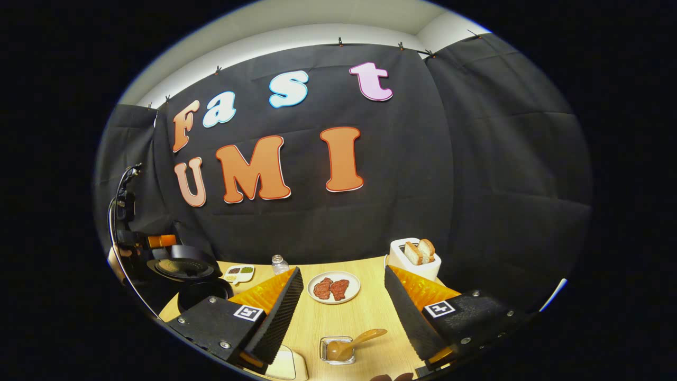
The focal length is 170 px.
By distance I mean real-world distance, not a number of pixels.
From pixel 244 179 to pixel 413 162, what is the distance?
0.79 m

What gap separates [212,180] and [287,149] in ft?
1.51

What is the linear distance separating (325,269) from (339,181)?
1.517ft

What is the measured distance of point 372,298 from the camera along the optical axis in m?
0.48

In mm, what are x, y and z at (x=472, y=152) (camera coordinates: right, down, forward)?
(612, -223, 569)

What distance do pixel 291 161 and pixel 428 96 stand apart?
0.79 metres

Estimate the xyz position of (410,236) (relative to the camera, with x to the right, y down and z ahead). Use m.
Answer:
(0.368, 0.241, 0.793)

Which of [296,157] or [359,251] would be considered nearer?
[296,157]

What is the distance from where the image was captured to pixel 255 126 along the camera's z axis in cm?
64.7

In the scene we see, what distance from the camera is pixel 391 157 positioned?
706 mm

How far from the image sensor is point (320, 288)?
1.824 feet

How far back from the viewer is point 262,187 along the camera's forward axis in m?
0.71

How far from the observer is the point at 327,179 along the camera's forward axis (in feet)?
2.38

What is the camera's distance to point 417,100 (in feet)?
2.11

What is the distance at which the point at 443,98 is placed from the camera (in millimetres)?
629

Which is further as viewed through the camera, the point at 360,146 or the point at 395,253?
the point at 360,146
